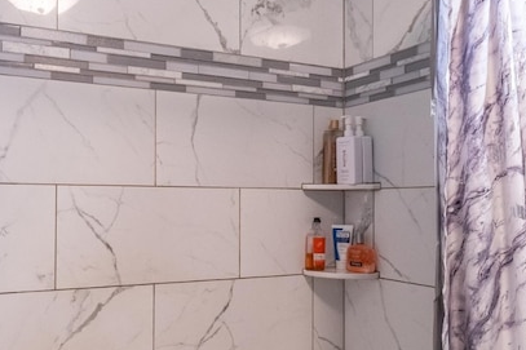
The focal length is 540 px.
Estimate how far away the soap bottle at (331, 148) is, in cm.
196.8
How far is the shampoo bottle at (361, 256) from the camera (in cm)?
185.6
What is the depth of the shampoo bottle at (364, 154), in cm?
186.8
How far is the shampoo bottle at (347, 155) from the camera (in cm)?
185.6
